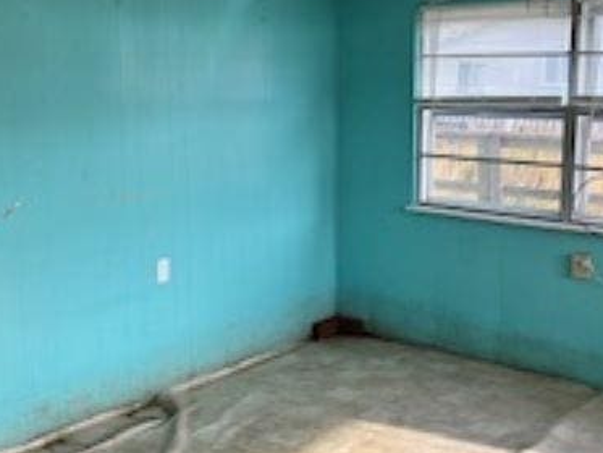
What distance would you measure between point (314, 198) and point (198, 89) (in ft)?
4.03

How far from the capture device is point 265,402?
13.4 feet

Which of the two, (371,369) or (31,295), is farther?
(371,369)

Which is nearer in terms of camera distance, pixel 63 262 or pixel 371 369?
pixel 63 262

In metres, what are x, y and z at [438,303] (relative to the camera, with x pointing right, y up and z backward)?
(0.81, -0.45, -4.89)

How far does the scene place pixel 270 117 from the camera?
15.3 feet

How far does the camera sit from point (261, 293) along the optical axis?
15.6ft

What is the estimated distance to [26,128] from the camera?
339cm

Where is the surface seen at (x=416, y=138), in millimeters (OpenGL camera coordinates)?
(685, 528, -4874)

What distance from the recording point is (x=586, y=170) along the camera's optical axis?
4.30 meters

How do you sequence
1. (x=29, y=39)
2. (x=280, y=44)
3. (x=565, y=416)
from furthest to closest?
(x=280, y=44) → (x=565, y=416) → (x=29, y=39)

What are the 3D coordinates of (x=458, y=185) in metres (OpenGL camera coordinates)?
(0.92, 0.24, -4.81)

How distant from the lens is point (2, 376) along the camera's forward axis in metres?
3.45

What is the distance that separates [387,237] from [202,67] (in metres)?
1.62

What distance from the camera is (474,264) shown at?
471cm

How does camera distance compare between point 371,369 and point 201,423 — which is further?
point 371,369

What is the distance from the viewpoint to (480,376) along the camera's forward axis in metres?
4.50

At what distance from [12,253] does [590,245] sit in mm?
2856

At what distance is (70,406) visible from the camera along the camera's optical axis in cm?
375

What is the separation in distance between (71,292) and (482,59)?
101 inches

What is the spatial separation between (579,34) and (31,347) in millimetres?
3077

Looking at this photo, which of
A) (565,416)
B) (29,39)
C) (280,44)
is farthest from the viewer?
(280,44)

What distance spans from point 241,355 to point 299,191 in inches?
41.1
